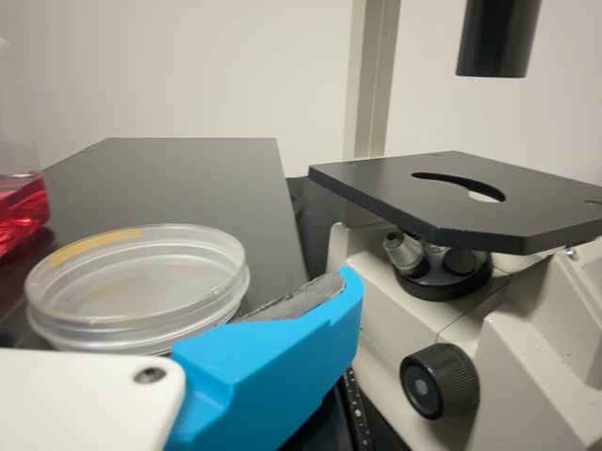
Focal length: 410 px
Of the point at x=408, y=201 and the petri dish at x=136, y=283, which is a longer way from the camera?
the point at x=408, y=201
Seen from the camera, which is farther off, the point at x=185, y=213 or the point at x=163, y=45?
the point at x=163, y=45
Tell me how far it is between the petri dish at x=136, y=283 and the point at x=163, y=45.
87.0 cm
